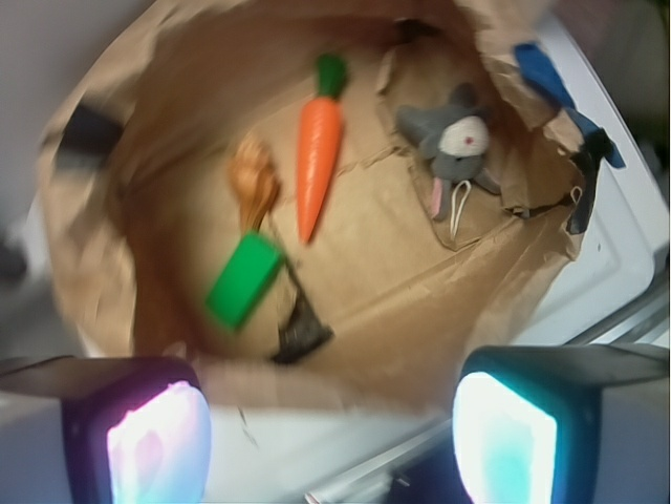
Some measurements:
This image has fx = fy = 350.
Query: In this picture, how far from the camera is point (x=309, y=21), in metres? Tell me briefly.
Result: Seen from the camera, point (x=309, y=21) lies at a depth of 0.22 metres.
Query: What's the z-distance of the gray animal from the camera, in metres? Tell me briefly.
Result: The estimated depth of the gray animal from the camera is 0.21 metres.
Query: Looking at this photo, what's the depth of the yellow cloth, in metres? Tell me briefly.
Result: The camera can't see the yellow cloth from here.
